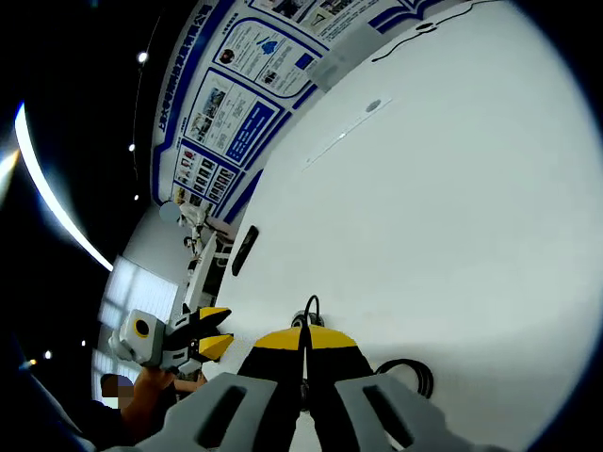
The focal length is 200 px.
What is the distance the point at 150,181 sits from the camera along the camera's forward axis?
9.888ft

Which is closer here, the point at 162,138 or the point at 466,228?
the point at 466,228

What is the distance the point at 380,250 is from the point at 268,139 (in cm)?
248.3

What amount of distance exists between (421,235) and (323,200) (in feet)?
0.651

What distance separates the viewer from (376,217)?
0.688ft

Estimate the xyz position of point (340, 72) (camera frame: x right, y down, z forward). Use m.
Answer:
(0.164, -0.754, 0.698)

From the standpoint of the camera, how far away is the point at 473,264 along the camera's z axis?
0.102 m

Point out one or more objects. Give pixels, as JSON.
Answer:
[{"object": "thin black rubber ring", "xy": [311, 305]}]

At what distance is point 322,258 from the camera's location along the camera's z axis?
0.257 meters

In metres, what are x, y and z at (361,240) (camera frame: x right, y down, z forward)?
(0.062, 0.008, 0.214)

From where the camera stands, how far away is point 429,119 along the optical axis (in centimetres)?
19.2

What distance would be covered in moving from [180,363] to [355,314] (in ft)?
0.753

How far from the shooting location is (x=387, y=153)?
0.238 m

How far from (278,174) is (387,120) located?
0.472 meters

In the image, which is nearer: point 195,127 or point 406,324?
point 406,324

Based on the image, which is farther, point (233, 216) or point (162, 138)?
point (233, 216)

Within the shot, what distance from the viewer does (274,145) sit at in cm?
236.1

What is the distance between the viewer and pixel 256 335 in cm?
30.5
